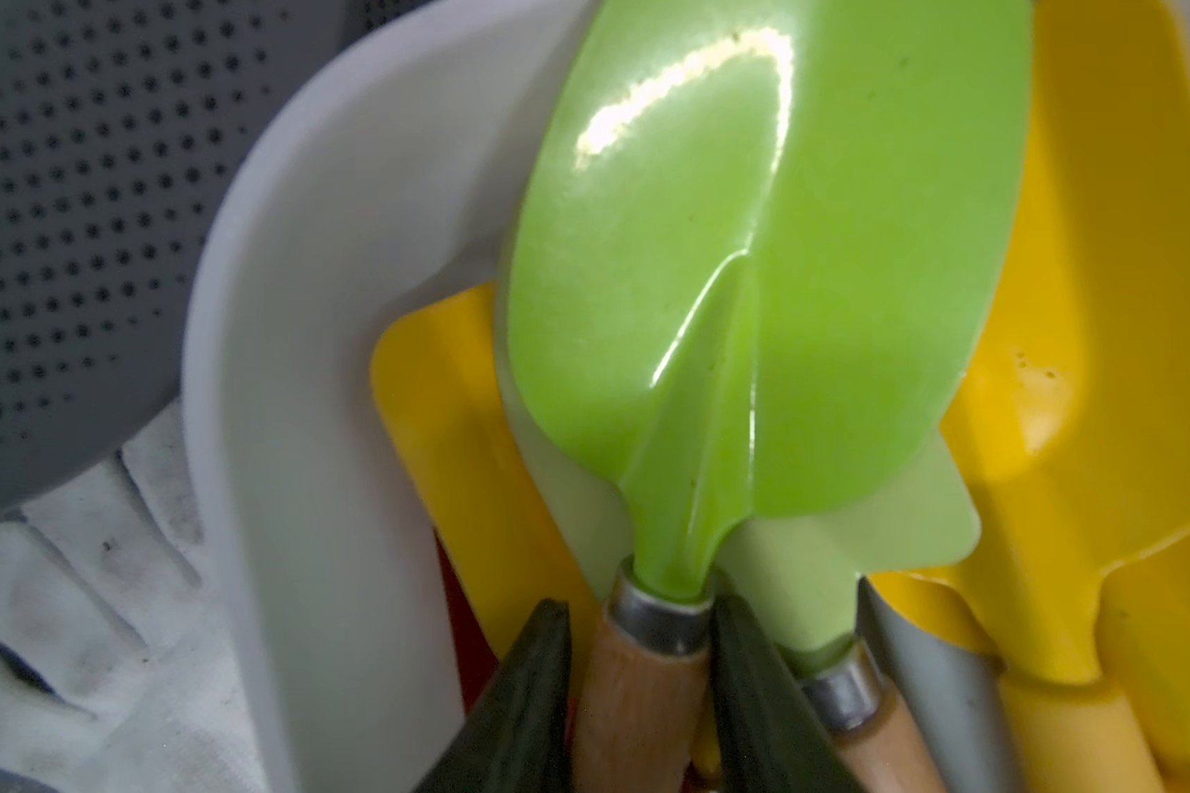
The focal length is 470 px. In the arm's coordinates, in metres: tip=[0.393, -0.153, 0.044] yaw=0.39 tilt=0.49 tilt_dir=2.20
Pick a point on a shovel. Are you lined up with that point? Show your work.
Shovel: pixel (752, 282)
Going straight down, the gripper lands at: (632, 627)
Error right in the image ≈ 0.021 m
Error up in the image ≈ 0.061 m
Image right, in the arm's axes = (cos(yaw), sin(yaw)) = (cos(0.39), sin(0.39)) = (0.925, 0.380)
Image up, in the arm's axes = (-sin(yaw), cos(yaw)) = (-0.380, 0.925)
Move = error right × image right + error up × image up = 0.021 × (0.925, 0.380) + 0.061 × (-0.380, 0.925) = (-0.004, 0.064) m
Goal = tip + move = (0.393, -0.153) + (-0.004, 0.064) = (0.389, -0.089) m
Length of the move = √((-0.004)² + 0.064²) = 0.064 m
Lined up (within 0.02 m)? 0.064 ≥ 0.02, so no
